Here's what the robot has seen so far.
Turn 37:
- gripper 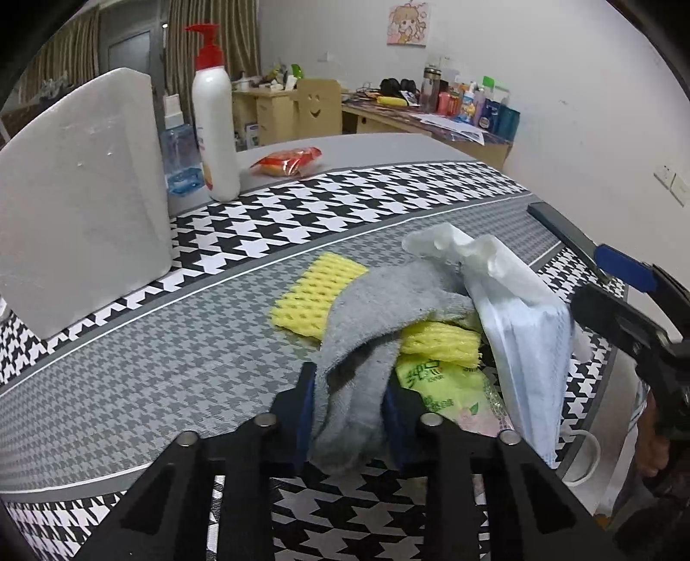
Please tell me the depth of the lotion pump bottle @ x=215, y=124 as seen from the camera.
0.185 m.
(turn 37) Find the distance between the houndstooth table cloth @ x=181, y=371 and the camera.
0.129 m.
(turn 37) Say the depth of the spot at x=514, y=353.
0.094 m.
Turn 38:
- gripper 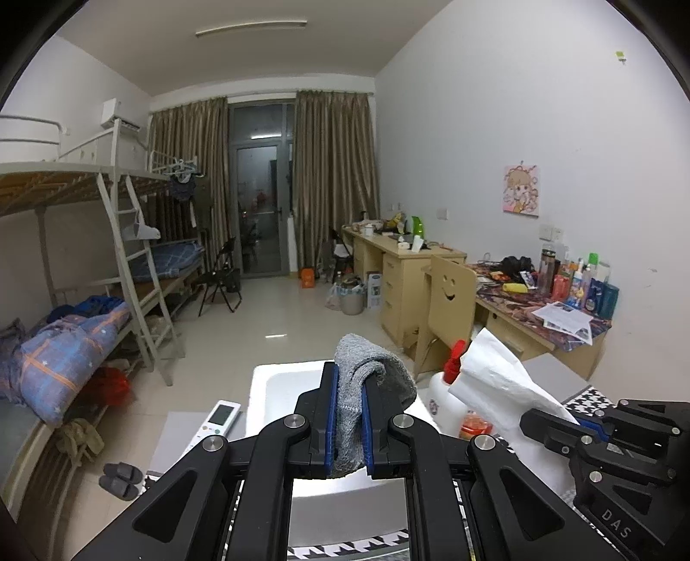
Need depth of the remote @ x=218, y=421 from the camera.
0.385 m.
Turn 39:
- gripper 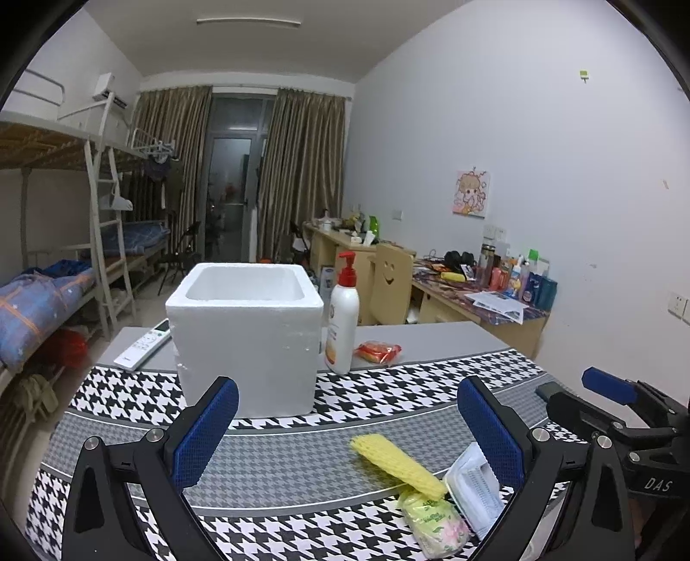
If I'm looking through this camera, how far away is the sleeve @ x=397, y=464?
0.232 m.
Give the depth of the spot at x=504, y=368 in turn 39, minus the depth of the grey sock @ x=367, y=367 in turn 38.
0.391 m.
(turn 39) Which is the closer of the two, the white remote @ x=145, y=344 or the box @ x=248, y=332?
The box.
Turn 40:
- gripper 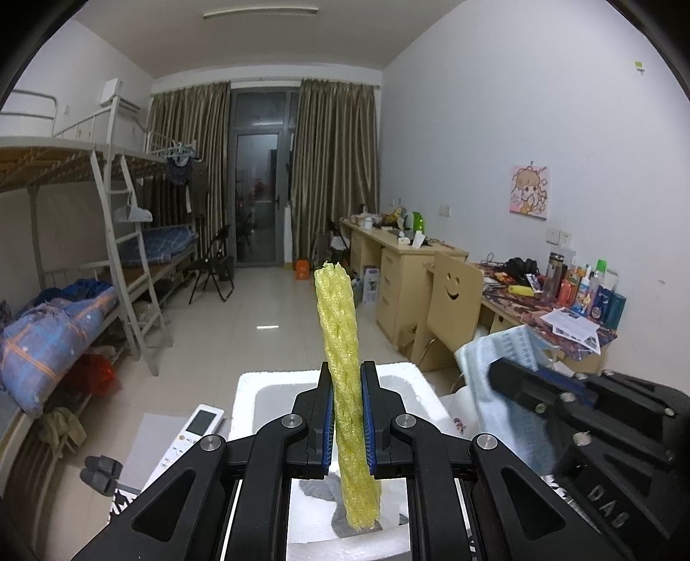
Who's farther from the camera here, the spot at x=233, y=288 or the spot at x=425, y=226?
The spot at x=233, y=288.
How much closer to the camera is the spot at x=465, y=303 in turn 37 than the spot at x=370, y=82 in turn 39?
2.608 m.
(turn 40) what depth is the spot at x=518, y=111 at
1.080 m.
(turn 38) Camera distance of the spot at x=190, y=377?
1.616 m.
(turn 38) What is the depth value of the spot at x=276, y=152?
3.293 m.
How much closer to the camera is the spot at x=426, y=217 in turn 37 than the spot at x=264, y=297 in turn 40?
2.481 m.
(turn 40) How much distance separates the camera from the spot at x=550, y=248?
1.107 m.
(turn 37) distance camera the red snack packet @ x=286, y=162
0.279 m.
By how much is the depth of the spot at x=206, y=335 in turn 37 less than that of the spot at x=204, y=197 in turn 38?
2.735 m.
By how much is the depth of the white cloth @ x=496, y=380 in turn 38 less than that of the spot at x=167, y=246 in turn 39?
2.910 m.
